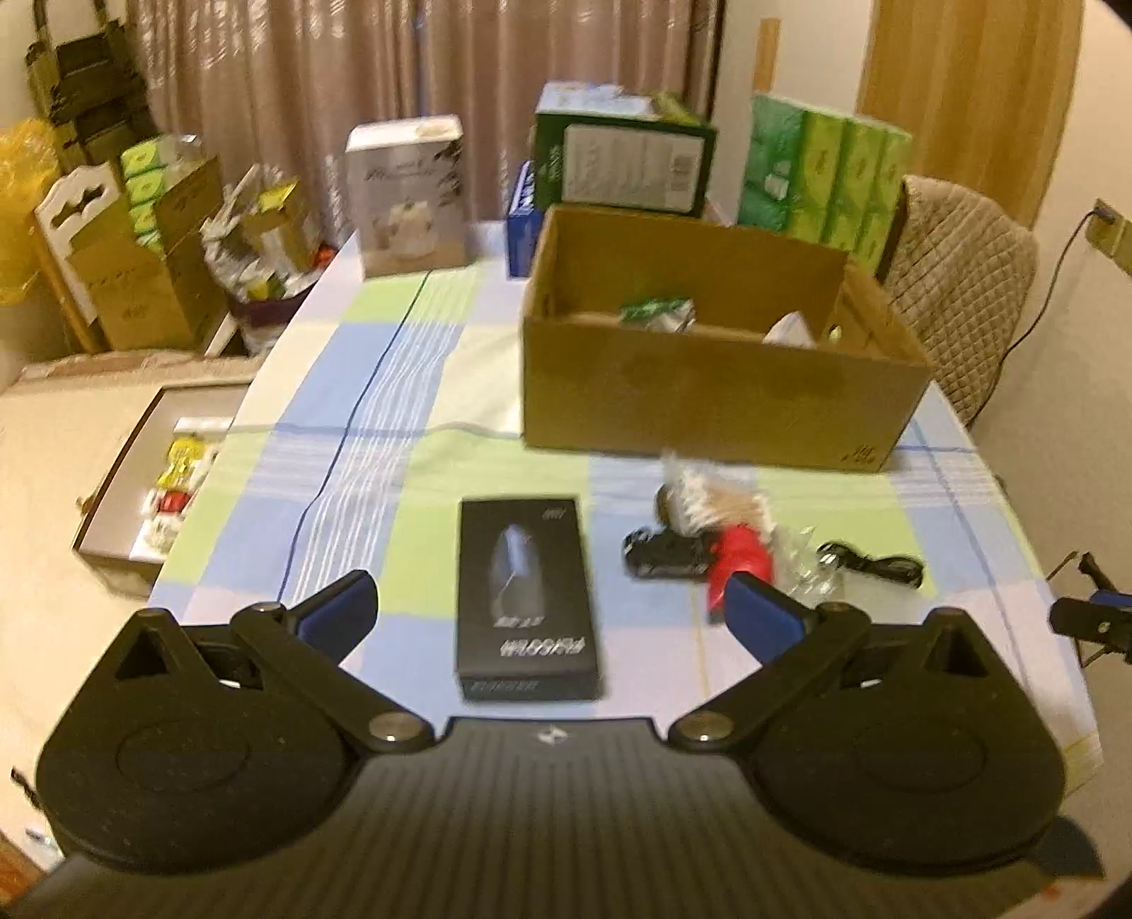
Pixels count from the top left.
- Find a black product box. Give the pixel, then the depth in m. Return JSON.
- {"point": [528, 601], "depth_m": 0.293}
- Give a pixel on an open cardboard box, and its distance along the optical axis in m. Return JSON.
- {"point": [708, 396], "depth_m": 0.383}
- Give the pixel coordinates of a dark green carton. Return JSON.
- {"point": [623, 156]}
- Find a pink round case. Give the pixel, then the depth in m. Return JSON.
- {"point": null, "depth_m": null}
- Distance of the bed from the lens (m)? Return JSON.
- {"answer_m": null}
